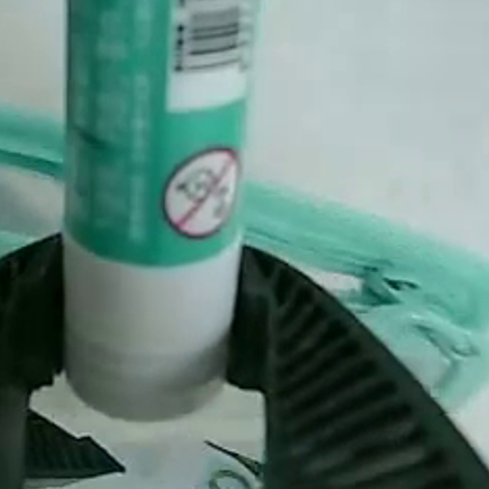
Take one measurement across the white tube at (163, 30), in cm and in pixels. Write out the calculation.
Actual size: about 2.0 cm
Endpoints: (69, 26), (253, 34)
Size in the image = sqrt((253 - 69)^2 + (34 - 26)^2) = 184 px
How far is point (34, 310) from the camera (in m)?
0.117
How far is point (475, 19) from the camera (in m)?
0.485
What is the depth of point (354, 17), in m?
0.473
